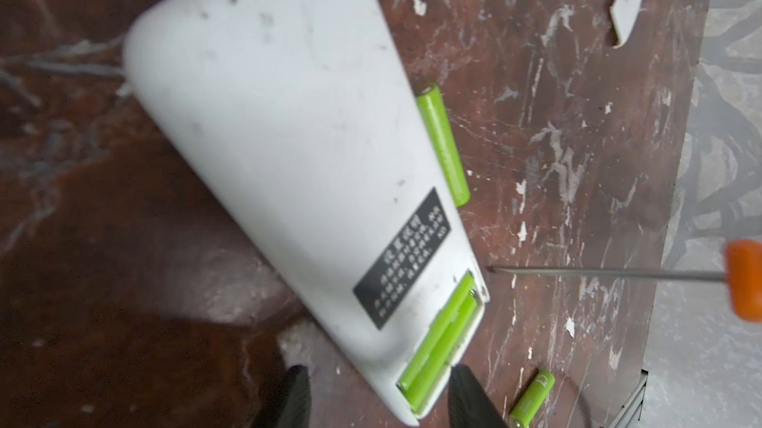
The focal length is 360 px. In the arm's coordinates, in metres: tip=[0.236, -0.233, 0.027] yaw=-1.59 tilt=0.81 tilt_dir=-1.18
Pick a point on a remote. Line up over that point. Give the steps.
Remote: pixel (280, 131)
Going straight down, the gripper lands at: (365, 380)
Offset right in the image: about -0.023 m
Offset up in the image: about 0.064 m
Image right, in the arm's axes = (cos(yaw), sin(yaw)) = (cos(-1.59), sin(-1.59)) = (-0.019, -1.000)
Image up, in the arm's axes = (-sin(yaw), cos(yaw)) = (1.000, -0.019)
Move = offset right * image right + offset up * image up = -0.023 * (-0.019, -1.000) + 0.064 * (1.000, -0.019) = (0.064, 0.022) m
New position = tip + move = (0.236, -0.233) + (0.064, 0.022) = (0.300, -0.211) m
Length of the move = sqrt(0.064^2 + 0.022^2) = 0.068 m
Lined up to begin with (within 0.02 m)? 0.068 >= 0.02, so no
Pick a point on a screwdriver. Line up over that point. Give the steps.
Screwdriver: pixel (752, 278)
Going straight down, the gripper lands at: (365, 380)
Offset right in the image: about 0.064 m
Offset up in the image: about 0.029 m
Image right, in the arm's axes = (cos(yaw), sin(yaw)) = (cos(-1.59), sin(-1.59)) = (-0.019, -1.000)
Image up, in the arm's axes = (-sin(yaw), cos(yaw)) = (1.000, -0.019)
Move = offset right * image right + offset up * image up = 0.064 * (-0.019, -1.000) + 0.029 * (1.000, -0.019) = (0.028, -0.065) m
New position = tip + move = (0.236, -0.233) + (0.028, -0.065) = (0.264, -0.298) m
Length of the move = sqrt(0.028^2 + (-0.065)^2) = 0.071 m
Lined up to begin with (within 0.02 m)? 0.071 >= 0.02, so no
